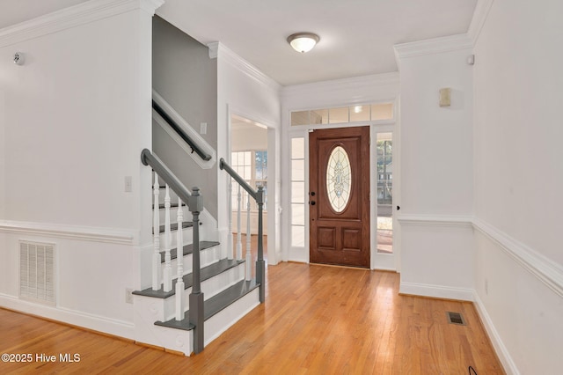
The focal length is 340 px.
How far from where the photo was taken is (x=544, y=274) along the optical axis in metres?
1.52

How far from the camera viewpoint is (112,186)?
2758 millimetres

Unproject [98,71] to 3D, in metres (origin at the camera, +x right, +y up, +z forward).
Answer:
(-1.50, 0.95, 2.80)

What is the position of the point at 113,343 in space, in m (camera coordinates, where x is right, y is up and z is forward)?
(-1.29, -1.20, 2.61)

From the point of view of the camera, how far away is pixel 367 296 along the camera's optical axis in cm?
378

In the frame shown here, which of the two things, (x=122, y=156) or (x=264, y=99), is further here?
(x=264, y=99)

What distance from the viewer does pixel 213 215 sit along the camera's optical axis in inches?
149

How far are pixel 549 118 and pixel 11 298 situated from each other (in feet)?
14.3

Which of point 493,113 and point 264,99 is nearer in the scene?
point 493,113

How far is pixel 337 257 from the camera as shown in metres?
5.12

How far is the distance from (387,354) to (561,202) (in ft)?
5.34

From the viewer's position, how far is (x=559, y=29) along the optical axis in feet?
4.64

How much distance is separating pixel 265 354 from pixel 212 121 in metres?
2.43

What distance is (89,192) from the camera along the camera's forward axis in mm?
2859

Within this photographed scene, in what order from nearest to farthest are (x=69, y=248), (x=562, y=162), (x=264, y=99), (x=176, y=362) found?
(x=562, y=162), (x=176, y=362), (x=69, y=248), (x=264, y=99)

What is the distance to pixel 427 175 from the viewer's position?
375 cm

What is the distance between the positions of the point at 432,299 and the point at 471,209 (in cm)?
106

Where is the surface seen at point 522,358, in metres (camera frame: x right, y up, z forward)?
(1.38, -0.98, 1.94)

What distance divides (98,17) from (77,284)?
224 cm

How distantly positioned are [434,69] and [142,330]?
12.4 ft

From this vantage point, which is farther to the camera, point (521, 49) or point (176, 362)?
point (176, 362)

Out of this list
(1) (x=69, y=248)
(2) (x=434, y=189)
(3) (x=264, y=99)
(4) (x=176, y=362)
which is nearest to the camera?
(4) (x=176, y=362)

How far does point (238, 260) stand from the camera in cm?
357
